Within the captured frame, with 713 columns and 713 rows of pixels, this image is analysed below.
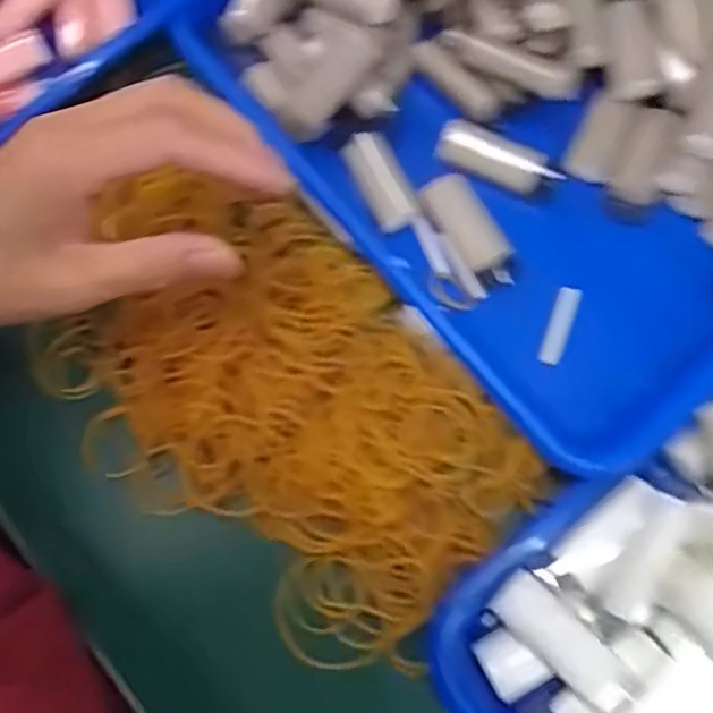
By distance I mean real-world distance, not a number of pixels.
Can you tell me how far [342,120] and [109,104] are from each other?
139 mm

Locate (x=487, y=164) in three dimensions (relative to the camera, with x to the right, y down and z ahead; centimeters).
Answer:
(6.8, -9.9, 37.2)

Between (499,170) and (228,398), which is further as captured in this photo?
(499,170)

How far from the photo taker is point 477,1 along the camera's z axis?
362mm

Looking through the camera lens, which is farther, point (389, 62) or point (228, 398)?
point (389, 62)

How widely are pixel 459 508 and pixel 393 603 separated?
0.049 meters

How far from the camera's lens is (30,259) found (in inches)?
10.22

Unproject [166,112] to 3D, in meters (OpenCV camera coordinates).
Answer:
(-0.069, -0.089, 0.262)

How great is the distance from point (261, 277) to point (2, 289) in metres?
0.129

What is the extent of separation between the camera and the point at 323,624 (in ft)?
1.137

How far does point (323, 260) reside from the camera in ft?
1.211

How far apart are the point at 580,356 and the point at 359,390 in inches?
4.72

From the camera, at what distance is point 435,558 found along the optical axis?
0.332 m

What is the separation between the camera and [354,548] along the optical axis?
34.5 centimetres

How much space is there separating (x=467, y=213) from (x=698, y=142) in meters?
0.112

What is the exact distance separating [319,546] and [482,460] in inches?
3.27

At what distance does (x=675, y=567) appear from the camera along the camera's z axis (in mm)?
308

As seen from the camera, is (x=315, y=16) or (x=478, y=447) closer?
(x=478, y=447)

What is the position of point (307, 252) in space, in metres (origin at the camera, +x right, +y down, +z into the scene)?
(-0.025, -0.053, 0.371)

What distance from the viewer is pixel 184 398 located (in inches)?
13.40

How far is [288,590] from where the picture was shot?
35.6 centimetres
